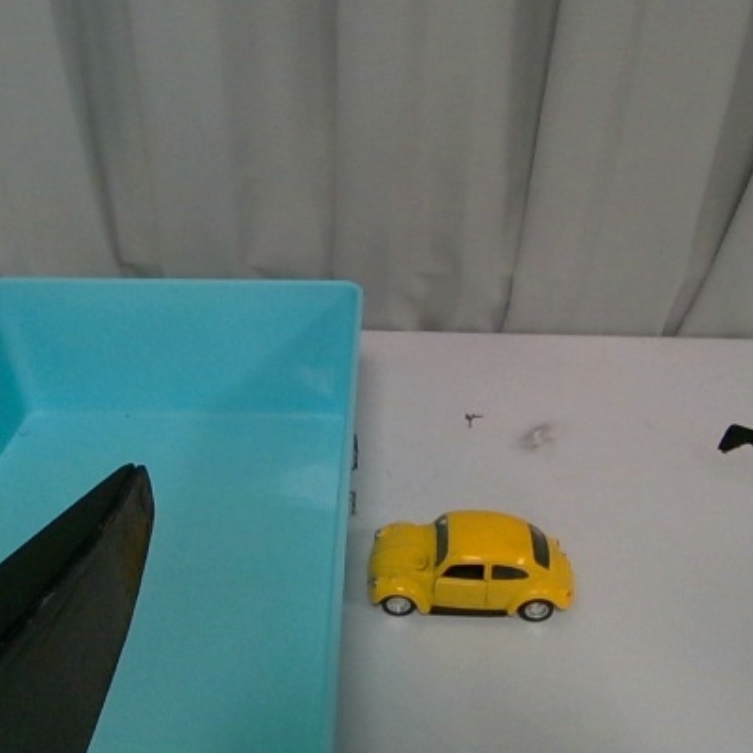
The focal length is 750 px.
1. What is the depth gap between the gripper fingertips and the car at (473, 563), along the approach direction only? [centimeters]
17.6 centimeters
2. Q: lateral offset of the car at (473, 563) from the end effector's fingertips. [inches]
Right 1.6 inches
